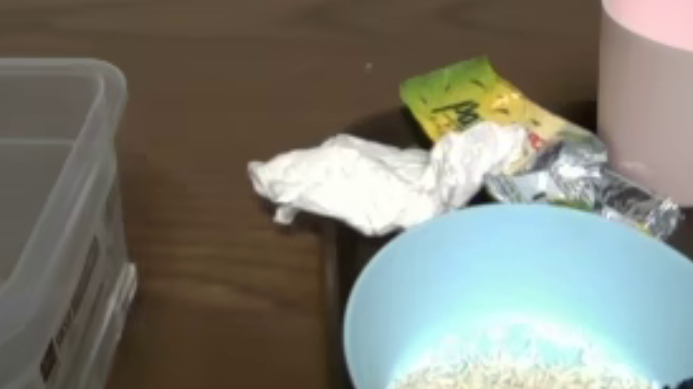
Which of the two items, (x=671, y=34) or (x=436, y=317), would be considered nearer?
(x=436, y=317)

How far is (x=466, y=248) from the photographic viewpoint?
0.978 feet

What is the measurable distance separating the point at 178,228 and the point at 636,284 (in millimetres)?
188

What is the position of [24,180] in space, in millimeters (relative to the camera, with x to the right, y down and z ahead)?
(-126, -5, 311)

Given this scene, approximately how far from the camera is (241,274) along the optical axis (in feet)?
1.11

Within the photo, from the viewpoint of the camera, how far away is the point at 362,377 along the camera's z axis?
0.839 ft

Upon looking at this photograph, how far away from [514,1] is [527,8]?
0.45 inches

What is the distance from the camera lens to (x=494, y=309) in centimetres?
29.8

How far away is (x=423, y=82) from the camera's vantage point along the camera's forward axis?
0.40 metres

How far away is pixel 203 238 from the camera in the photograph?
1.168 ft

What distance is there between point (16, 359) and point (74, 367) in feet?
0.16

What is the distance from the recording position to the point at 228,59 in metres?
0.48

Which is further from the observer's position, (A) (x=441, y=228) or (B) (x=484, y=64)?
(B) (x=484, y=64)

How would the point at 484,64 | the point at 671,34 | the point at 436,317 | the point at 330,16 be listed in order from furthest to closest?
the point at 330,16, the point at 484,64, the point at 671,34, the point at 436,317

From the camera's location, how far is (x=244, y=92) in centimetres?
45.1

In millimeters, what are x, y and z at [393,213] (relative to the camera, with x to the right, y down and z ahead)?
(18, 7, 330)

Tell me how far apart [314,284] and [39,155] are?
0.12 metres

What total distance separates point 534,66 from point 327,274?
0.20 metres

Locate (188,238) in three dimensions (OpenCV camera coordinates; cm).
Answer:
(-6.9, 1.9, 35.6)

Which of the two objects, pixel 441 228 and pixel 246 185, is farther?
pixel 246 185

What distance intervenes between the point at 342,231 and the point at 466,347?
3.48 inches

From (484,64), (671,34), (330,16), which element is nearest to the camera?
(671,34)

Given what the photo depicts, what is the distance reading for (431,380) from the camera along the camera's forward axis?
279 mm
